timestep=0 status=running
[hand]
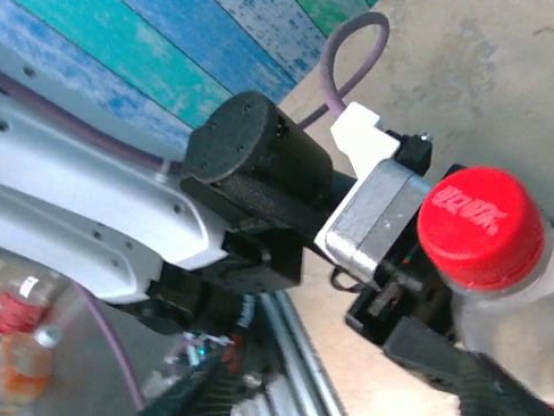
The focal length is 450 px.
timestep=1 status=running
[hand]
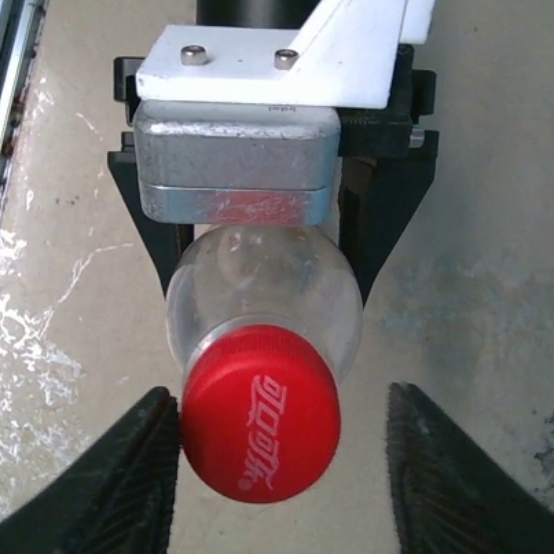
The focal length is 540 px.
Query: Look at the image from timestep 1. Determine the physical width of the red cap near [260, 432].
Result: 1.1 inches
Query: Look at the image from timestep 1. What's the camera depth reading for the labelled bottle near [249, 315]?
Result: 4.2 inches
